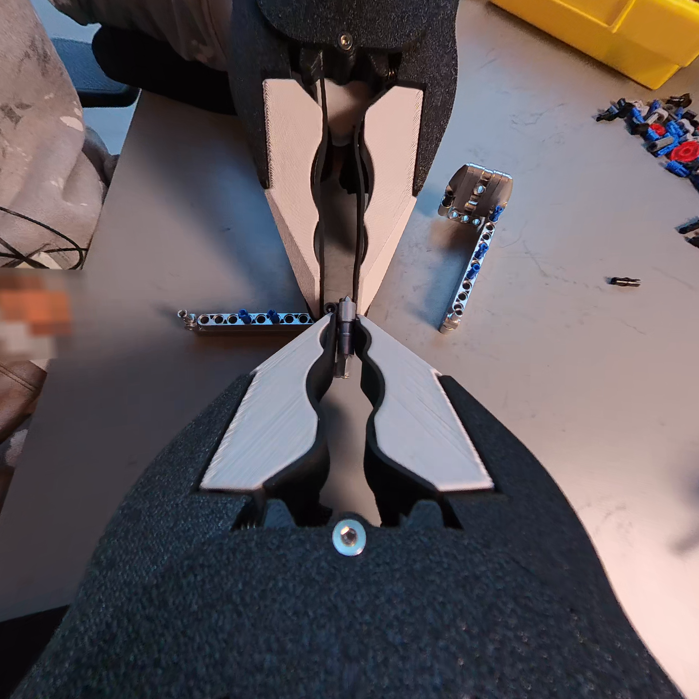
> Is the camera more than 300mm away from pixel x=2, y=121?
No.
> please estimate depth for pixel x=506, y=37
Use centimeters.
28.1cm.
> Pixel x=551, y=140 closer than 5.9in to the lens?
No.
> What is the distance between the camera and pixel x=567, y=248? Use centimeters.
20.5cm.
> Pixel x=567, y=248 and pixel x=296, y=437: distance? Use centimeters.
23.0cm.
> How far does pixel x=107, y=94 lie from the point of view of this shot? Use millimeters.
314mm.
